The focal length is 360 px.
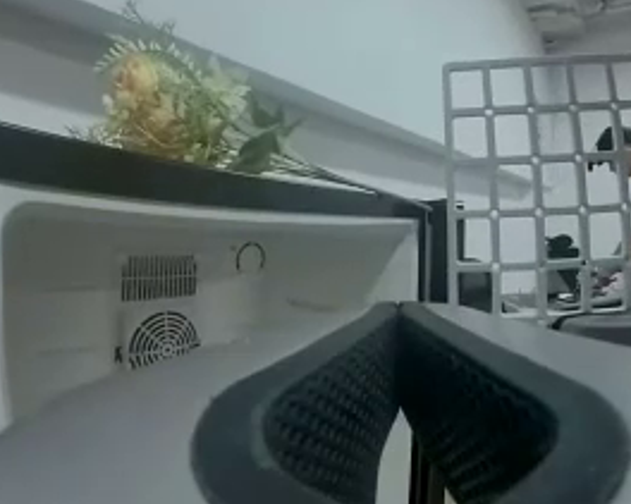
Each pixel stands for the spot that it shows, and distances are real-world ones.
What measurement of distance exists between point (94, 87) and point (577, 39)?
3.763 metres

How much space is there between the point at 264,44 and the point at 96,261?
23.16 inches

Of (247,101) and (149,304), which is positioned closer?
(247,101)

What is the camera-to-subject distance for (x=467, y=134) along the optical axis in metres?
1.523

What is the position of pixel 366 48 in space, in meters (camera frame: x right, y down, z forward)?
(0.135, -0.591, 0.938)

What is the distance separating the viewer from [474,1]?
4.748ft

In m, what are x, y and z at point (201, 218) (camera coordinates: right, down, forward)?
(-0.063, -0.017, 0.204)

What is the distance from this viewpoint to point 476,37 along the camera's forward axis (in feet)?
4.904

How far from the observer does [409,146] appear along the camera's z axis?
1323 millimetres

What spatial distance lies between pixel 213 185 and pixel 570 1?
10.608 ft

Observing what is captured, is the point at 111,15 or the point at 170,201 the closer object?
the point at 170,201

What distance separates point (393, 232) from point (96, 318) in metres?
0.319

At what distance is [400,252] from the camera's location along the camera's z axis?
16.30 inches

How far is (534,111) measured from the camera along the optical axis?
0.202 meters

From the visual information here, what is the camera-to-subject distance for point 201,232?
432 millimetres

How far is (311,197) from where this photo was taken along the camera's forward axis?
0.269 metres

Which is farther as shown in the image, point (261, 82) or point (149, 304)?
point (261, 82)

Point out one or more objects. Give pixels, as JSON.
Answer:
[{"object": "shelf", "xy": [558, 161]}]
